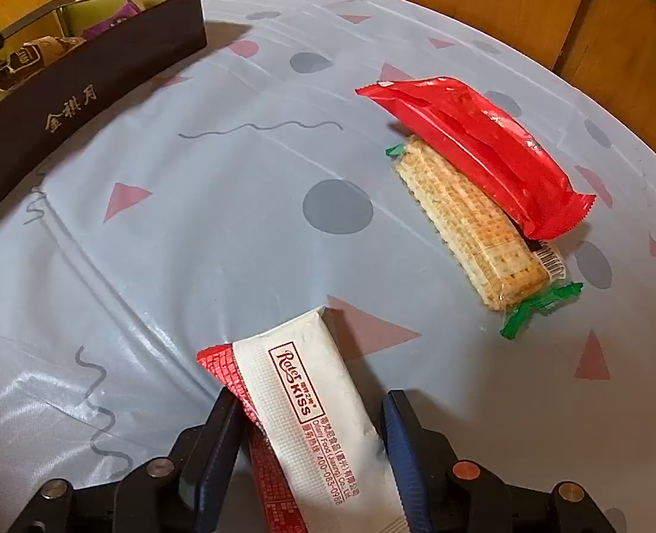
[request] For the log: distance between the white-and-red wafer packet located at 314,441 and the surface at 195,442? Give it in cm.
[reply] 3
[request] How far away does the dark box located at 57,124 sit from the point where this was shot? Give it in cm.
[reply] 17
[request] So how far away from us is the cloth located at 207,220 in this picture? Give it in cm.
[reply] 15
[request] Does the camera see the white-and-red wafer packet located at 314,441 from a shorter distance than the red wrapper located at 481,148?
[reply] yes
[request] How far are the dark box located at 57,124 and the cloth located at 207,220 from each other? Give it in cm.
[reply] 13
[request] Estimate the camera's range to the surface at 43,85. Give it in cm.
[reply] 15
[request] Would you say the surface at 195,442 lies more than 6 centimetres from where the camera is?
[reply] yes
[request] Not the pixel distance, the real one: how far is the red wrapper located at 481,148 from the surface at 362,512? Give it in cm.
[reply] 15
